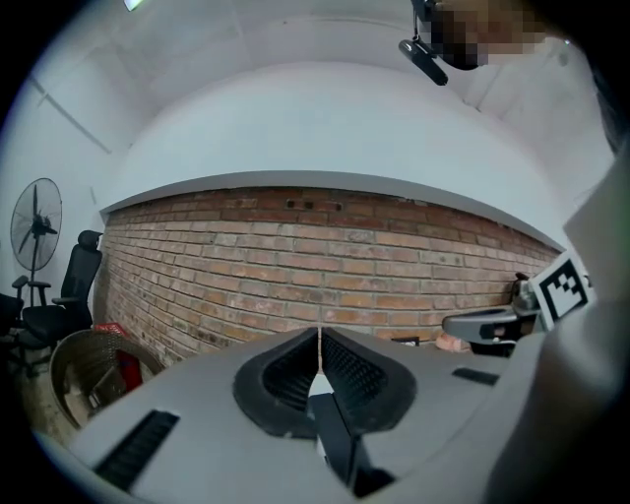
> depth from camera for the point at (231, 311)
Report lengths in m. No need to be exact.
0.49
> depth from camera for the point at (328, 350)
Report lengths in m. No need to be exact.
0.10
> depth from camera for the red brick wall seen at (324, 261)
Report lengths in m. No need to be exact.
0.52
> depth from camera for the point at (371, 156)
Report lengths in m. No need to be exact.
0.46
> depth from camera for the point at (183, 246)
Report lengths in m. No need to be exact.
0.57
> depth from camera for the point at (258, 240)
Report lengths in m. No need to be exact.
0.55
